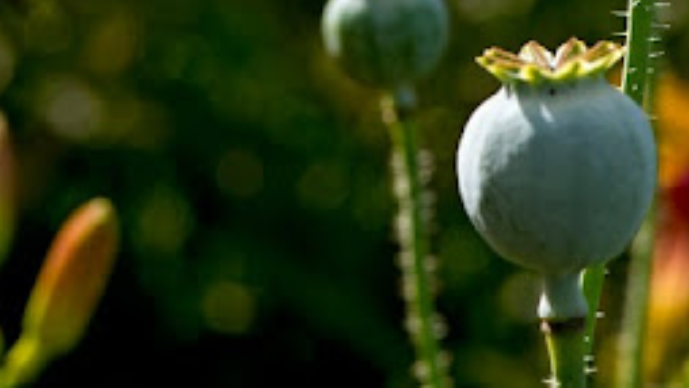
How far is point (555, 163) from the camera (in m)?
1.243
